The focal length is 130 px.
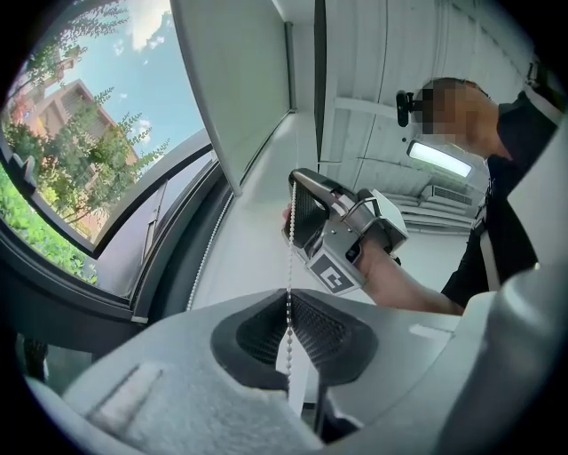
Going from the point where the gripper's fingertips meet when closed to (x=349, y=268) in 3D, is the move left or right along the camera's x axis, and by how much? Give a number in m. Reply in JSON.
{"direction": "right", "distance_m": 0.054}

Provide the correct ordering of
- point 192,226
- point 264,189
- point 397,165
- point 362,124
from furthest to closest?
point 397,165 > point 362,124 > point 264,189 > point 192,226

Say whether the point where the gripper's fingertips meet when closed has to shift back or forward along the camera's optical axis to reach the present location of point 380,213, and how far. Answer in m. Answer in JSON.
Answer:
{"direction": "forward", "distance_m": 0.029}

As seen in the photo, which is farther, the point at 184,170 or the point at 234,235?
the point at 184,170

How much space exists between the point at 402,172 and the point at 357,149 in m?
0.764

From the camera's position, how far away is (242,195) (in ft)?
1.198

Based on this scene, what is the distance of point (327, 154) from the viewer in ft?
4.376

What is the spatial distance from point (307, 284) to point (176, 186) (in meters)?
0.459

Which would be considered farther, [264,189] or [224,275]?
[264,189]

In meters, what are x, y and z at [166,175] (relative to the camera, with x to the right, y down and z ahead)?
(-0.392, -0.168, 0.349)

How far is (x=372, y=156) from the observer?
1.391 metres

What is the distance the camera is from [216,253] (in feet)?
0.872

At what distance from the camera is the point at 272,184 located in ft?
1.239

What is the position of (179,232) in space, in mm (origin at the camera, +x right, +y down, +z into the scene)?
(-206, 13, 228)

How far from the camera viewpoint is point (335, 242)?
0.420 feet

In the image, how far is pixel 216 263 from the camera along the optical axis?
0.253 m

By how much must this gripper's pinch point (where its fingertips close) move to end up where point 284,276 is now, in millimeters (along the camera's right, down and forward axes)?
(-6, 37, 117)

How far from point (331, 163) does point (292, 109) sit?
2.524ft

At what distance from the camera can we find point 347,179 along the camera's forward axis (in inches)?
68.54

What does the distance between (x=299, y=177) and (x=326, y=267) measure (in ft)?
0.430

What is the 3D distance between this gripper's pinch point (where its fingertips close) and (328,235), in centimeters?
6.1

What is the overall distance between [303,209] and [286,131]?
65.5 cm

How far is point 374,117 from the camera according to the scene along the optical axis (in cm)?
102.8

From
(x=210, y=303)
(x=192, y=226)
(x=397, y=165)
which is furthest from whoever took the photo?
(x=397, y=165)

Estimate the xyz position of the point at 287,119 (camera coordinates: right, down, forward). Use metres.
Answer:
(0.032, -0.757, 0.808)

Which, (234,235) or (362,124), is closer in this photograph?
(234,235)

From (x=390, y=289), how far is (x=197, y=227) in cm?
35.0
